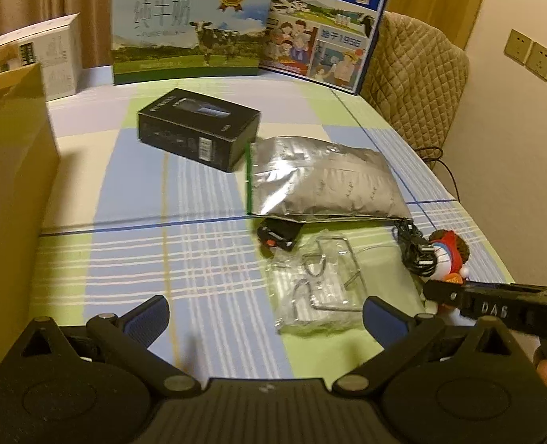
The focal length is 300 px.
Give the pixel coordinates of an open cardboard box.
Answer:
(4, 165)

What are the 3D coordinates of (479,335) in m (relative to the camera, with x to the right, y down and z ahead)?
(0.064, 0.034, 0.070)

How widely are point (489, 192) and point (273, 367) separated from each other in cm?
87.7

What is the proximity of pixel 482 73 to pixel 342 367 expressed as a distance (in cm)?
94.1

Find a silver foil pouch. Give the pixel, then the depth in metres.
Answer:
(322, 177), 0.268 metres

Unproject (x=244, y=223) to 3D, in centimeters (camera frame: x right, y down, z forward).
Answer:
(-2.7, 0.1, 27.8)

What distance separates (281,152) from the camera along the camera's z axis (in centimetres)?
27.3

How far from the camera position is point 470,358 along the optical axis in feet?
0.195

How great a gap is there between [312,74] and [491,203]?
0.660m

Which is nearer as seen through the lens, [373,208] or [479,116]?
[373,208]

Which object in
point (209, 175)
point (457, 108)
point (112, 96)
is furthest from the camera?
point (457, 108)

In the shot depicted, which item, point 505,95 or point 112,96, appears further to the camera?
point 505,95

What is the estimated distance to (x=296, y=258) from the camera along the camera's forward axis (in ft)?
0.812

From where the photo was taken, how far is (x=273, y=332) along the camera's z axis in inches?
8.26

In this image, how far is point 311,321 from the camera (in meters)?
0.206

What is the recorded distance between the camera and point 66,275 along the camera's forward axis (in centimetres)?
20.2

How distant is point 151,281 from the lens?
21.8cm

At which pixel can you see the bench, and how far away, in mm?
(203, 252), 246 mm

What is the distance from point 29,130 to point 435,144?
1.021 metres

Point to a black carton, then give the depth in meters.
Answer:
(199, 129), 0.295 meters

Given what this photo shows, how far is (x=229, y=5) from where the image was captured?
15.88 inches
